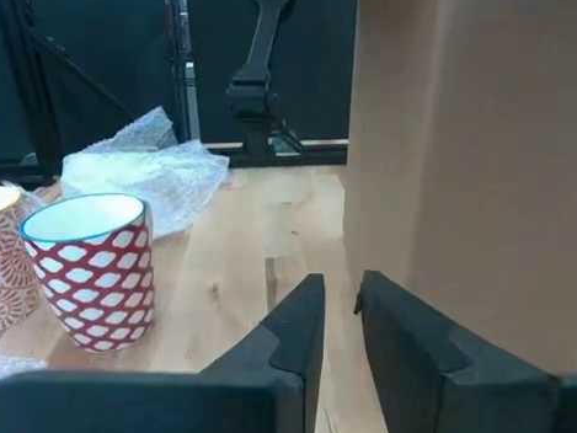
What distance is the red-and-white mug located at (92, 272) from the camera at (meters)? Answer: 0.281m.
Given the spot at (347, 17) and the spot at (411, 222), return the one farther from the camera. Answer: The spot at (347, 17).
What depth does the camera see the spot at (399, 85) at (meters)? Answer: 0.217m.
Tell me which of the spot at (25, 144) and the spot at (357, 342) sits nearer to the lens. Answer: The spot at (357, 342).
